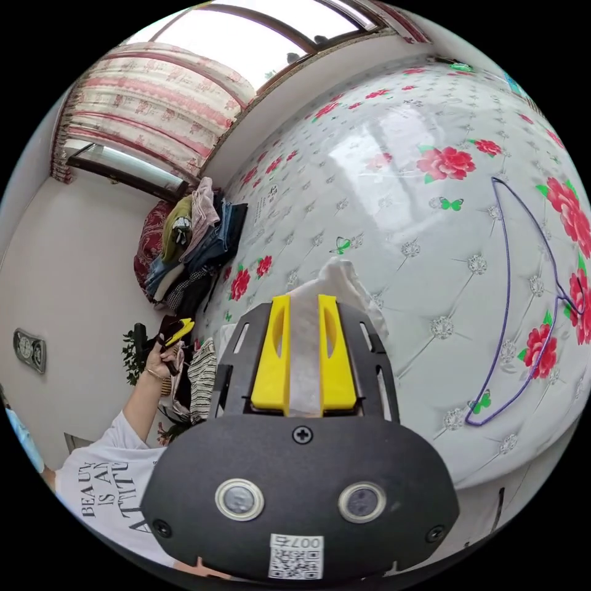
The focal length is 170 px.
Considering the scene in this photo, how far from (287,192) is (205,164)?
167.4 cm

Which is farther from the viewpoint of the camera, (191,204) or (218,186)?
(218,186)

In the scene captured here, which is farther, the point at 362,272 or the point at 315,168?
the point at 315,168

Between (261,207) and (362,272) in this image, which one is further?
(261,207)

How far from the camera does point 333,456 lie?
0.039 meters

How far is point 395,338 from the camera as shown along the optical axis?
0.992 ft

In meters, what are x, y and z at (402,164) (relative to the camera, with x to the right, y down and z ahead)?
(0.322, -0.420, 0.366)

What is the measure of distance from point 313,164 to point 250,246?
0.531 m

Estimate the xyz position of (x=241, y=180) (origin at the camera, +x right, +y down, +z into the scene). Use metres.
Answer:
(-0.593, -1.329, 1.546)

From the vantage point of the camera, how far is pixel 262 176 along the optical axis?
3.717 feet

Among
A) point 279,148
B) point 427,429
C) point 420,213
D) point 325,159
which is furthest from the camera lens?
point 279,148

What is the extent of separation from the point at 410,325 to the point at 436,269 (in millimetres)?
126

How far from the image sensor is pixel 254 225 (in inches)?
36.33

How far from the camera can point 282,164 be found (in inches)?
37.70

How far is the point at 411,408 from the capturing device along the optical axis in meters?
0.240

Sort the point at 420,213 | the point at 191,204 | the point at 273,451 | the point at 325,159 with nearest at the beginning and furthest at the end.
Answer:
the point at 273,451 → the point at 420,213 → the point at 325,159 → the point at 191,204

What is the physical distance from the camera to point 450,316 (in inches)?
9.41

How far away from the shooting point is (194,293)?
45.61 inches

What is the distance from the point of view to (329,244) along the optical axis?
0.489m

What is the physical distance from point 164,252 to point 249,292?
69.8cm

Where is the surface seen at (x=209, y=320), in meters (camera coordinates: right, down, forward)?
(-0.559, 0.111, 1.022)

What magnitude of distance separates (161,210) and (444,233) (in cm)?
234.0

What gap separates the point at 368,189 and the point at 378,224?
149 mm
